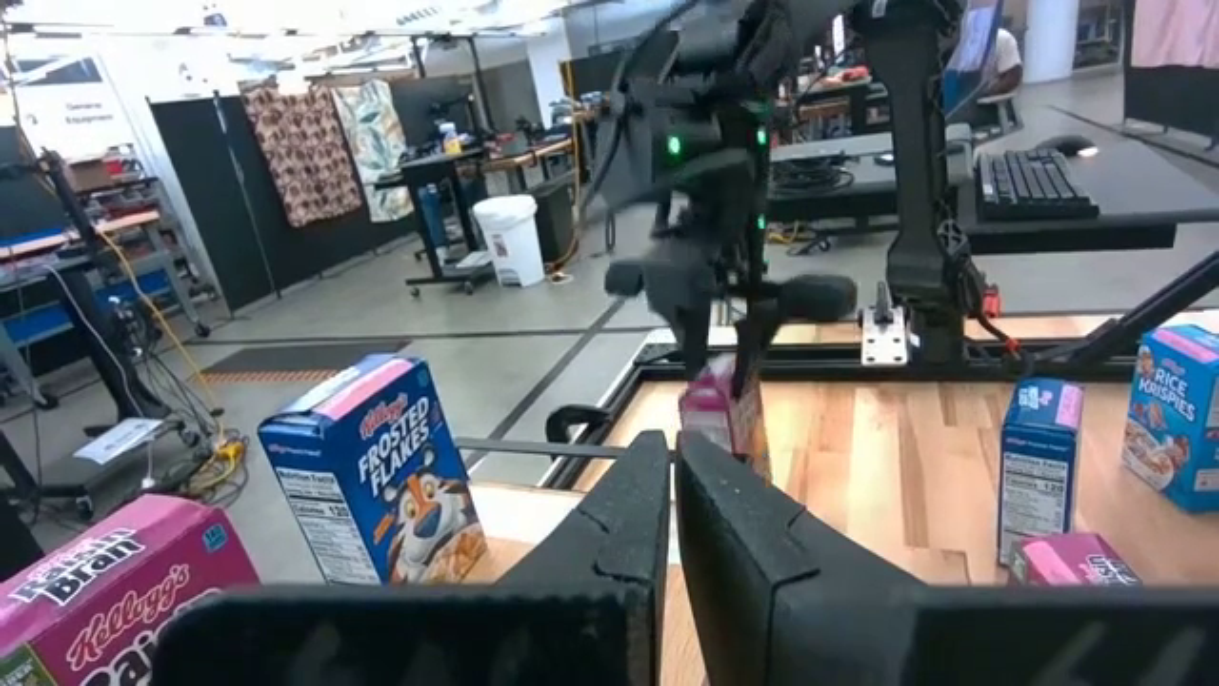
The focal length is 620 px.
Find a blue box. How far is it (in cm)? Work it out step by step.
Location: (357, 444)
Edges: (293, 513), (457, 452)
Size in the image = √((457 − 293)² + (513 − 452)²) = 175 px
Physical size ≈ 8.1 cm
Distance = focal length × physical size / size in the image = 620 × 8.1 / 175 = 28.7 cm
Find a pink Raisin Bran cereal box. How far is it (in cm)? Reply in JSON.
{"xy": [90, 603], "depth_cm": 17.5}
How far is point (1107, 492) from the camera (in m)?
0.504
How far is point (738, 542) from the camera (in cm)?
6.7
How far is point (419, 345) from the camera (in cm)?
371.8
